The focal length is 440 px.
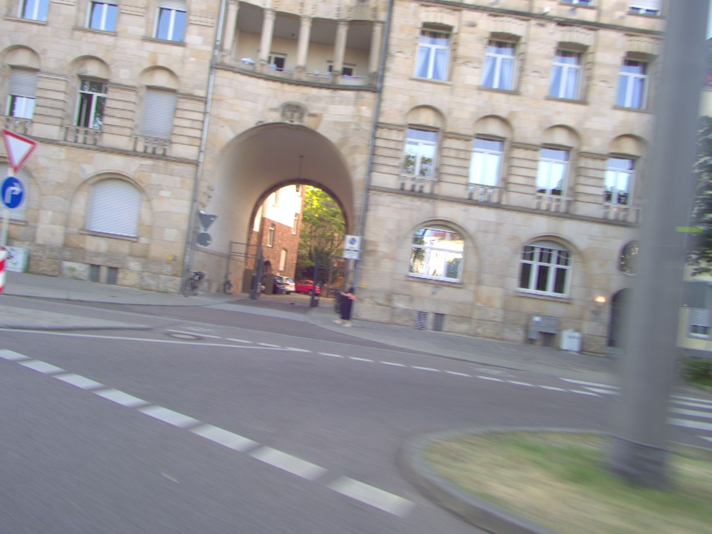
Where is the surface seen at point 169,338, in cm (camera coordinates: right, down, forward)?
(-346, 128, 794)

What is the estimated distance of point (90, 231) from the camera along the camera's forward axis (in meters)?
18.1

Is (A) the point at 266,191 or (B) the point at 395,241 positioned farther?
(A) the point at 266,191

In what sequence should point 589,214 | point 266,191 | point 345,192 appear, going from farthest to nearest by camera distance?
point 266,191
point 345,192
point 589,214

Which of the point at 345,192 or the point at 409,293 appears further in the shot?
the point at 345,192

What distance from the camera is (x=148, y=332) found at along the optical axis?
8.27 m

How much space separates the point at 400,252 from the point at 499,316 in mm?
4934

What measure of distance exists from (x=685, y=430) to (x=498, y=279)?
38.5 ft

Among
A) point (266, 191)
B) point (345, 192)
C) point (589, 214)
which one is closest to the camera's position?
point (589, 214)

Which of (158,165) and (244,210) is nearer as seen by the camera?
(158,165)

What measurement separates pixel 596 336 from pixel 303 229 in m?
38.5

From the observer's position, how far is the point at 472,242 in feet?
63.0

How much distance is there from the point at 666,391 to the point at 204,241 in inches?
685

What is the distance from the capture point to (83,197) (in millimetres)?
18177

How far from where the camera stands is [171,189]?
59.9 ft

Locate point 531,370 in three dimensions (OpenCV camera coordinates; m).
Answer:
(4.66, 2.68, 11.94)

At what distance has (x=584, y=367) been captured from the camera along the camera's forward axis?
15155 millimetres

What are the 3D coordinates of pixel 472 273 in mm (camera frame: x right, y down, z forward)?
(4962, 273, 19154)

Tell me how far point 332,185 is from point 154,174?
498 inches

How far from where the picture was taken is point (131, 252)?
18.2 m

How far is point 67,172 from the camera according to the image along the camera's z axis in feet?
58.9

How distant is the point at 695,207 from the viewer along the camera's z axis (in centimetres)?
384

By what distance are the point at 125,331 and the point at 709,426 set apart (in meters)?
10.7
